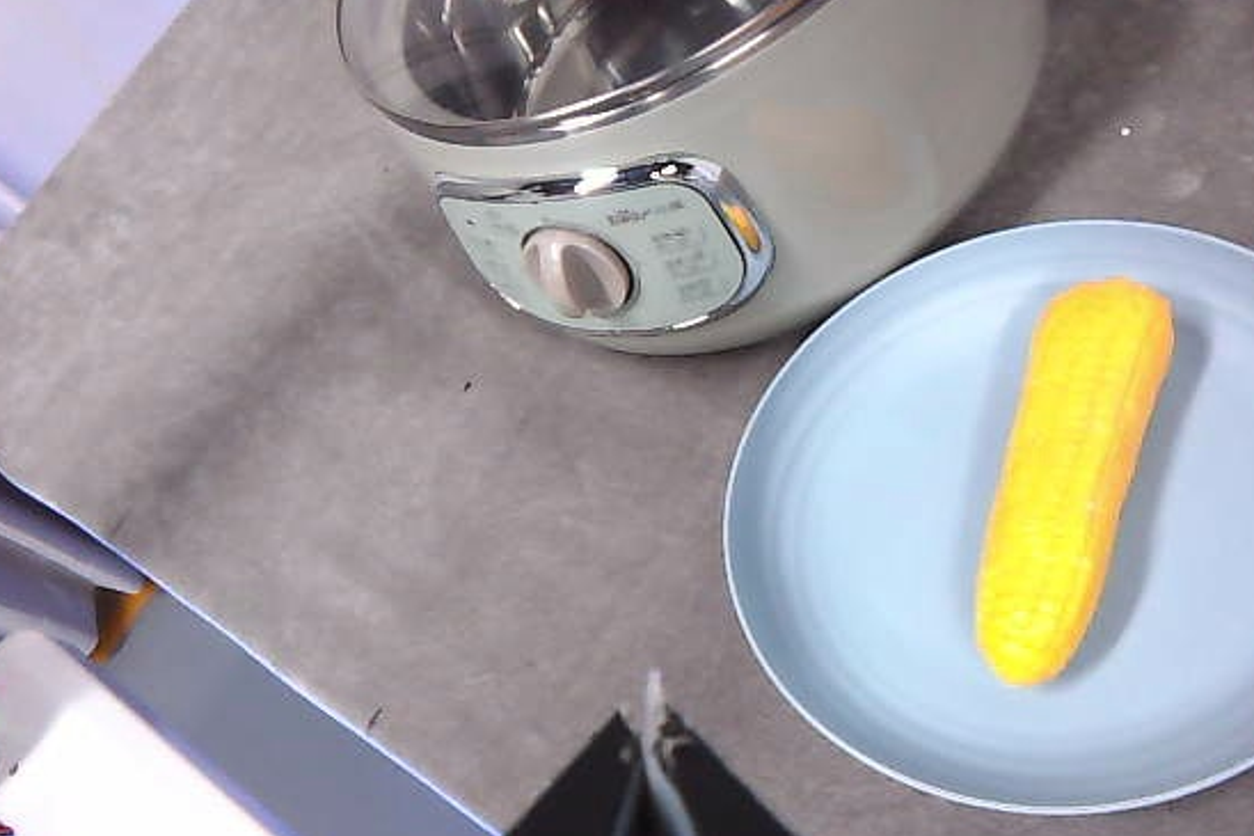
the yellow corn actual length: 5.2 inches.
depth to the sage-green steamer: 12.5 inches.
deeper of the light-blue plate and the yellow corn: The light-blue plate.
